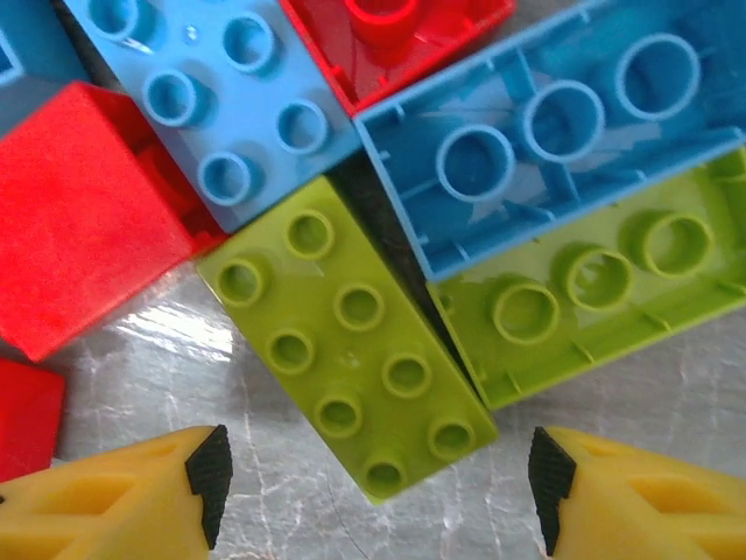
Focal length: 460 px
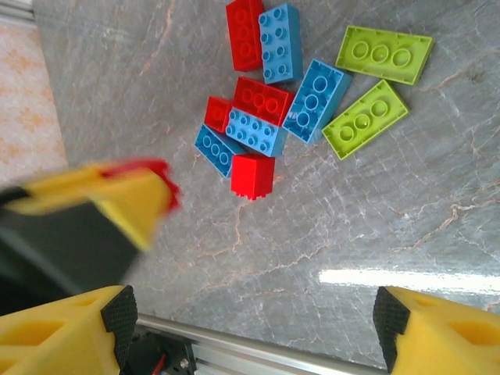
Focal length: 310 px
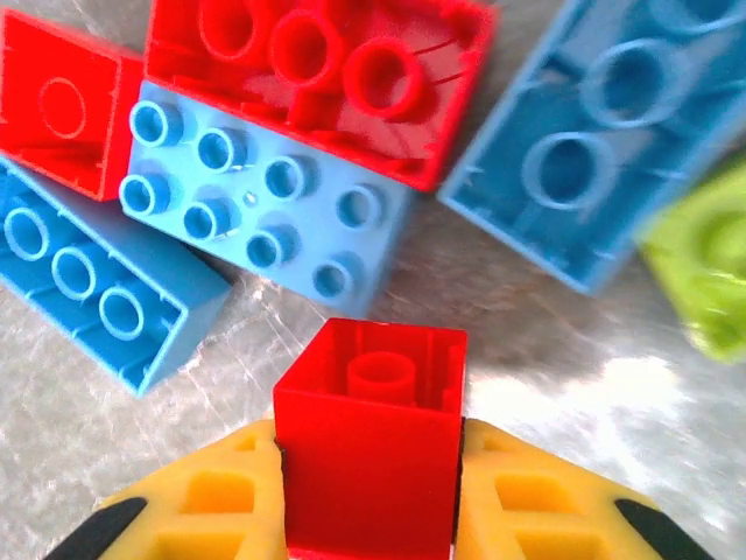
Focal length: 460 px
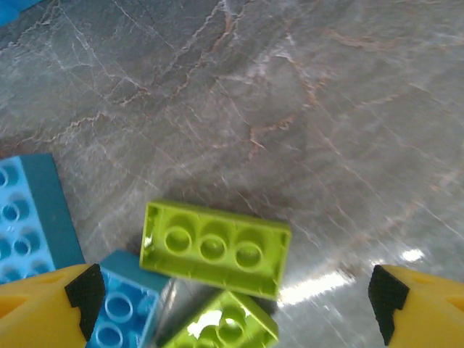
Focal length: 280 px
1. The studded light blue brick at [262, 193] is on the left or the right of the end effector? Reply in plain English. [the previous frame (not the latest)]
Confirmed: left.
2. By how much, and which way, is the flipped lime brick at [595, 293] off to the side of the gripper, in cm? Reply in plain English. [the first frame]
4.5 centimetres to the right to line up with the flipped lime brick at [595, 293].
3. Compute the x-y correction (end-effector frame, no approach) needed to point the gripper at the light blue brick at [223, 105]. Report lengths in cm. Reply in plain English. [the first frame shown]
2.8 centimetres to the left and 6.4 centimetres up.
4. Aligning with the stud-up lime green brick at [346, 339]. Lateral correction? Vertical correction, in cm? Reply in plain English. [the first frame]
The move is 0.6 centimetres to the left and 2.3 centimetres up.
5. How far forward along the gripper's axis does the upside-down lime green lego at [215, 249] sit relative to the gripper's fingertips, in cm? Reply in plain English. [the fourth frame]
Approx. 3.2 centimetres.
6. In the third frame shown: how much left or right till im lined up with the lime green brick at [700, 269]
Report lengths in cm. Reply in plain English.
Probably 6.2 centimetres to the right.
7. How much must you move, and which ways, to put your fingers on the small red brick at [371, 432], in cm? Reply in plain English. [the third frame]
I'd say 0.1 centimetres to the left, 2.0 centimetres up and 1.6 centimetres back.
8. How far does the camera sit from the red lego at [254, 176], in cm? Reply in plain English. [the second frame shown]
30.0 centimetres.
